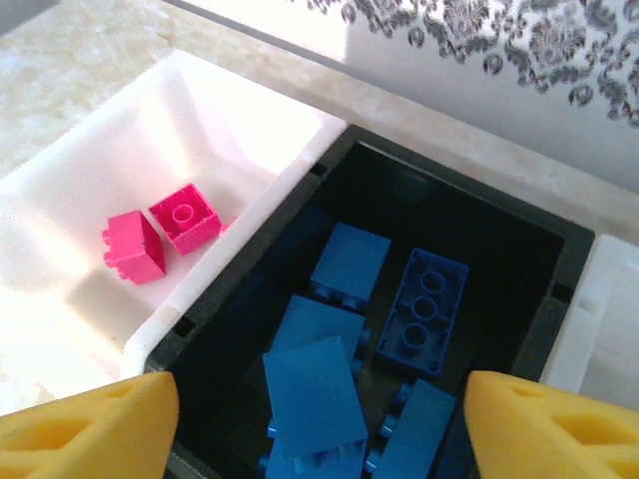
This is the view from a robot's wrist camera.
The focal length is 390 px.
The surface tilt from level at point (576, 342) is 3 deg.
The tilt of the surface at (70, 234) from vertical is 0 deg.
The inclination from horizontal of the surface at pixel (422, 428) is 3 deg.
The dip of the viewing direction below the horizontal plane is 59 deg.
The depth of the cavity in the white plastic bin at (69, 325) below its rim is 7.5 centimeters.
